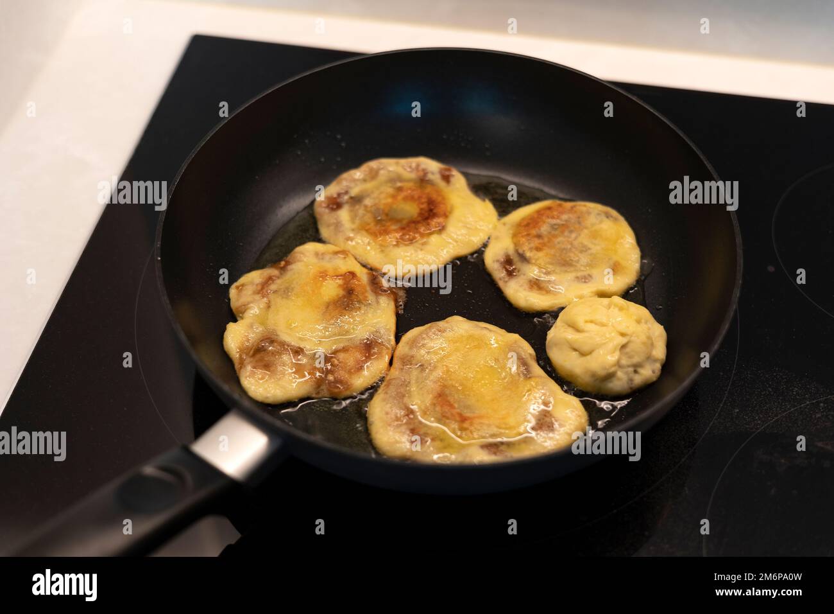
Prompt: How distant is the pan rim at column 412, row 464 from the pancake at column 469, row 397? Roughly is fine. Answer in a sentence.
Response: It comes to 0.09m.

Prompt: Measured from the camera, is the pale dough ball farther than the pan handle at column 163, row 494? (Y/N)
Response: Y

Prompt: Find how much deeper the pancake at column 469, row 397 is than the pan rim at column 412, row 464 in this image. Roughly is fine. Answer in a sentence.
Response: The pancake at column 469, row 397 sits 0.08m further back.

Prompt: Which is more close to camera, the spot at column 620, row 157 or the spot at column 695, row 493? Answer in a sentence.
Response: That would be the spot at column 695, row 493.

Prompt: Is the distance from the camera to the spot at column 763, row 214 smaller than the distance from the camera to the spot at column 369, row 9? (Y/N)
Response: Y

